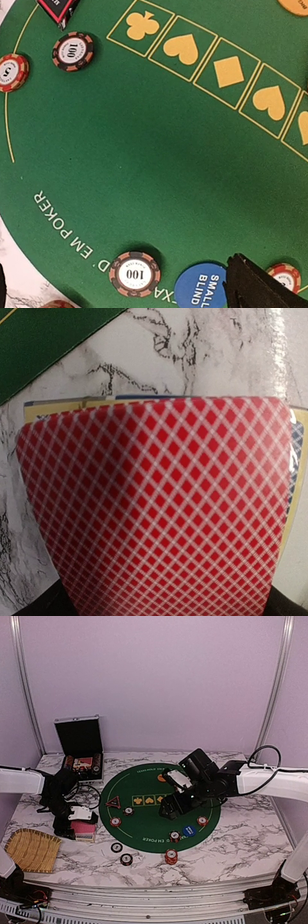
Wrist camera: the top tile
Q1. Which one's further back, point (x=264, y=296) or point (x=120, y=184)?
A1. Point (x=120, y=184)

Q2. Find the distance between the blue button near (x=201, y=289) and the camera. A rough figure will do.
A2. Around 195 mm

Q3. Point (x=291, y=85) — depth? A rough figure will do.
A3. Around 212 mm

